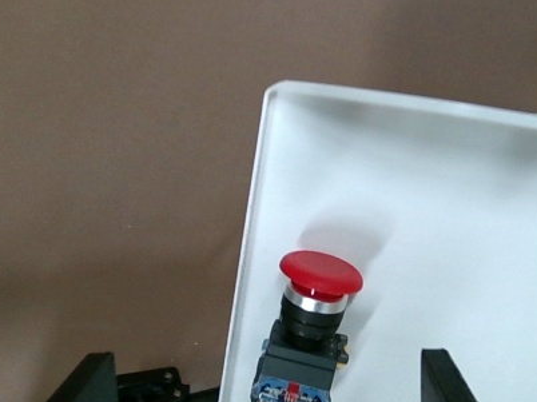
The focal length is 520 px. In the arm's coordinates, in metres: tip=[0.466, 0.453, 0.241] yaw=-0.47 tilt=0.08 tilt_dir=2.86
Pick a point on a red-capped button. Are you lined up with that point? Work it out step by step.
Red-capped button: at (323, 277)
Going straight down, the gripper lands at: (289, 282)
Offset right in the image ~ 0.016 m
Offset up in the image ~ 0.004 m
Image right, in the arm's axes = (cos(yaw), sin(yaw)) = (cos(-0.47), sin(-0.47)) = (0.892, -0.453)
Image up, in the arm's axes = (-sin(yaw), cos(yaw)) = (0.453, 0.892)
Move = offset right * image right + offset up * image up = 0.016 * (0.892, -0.453) + 0.004 * (0.453, 0.892) = (0.016, -0.004) m
New position = tip + move = (0.466, 0.453) + (0.016, -0.004) = (0.482, 0.449) m
Distance to move = sqrt(0.016**2 + (-0.004)**2) = 0.016 m
Lined up (within 0.02 m)? 0.016 < 0.02, so yes
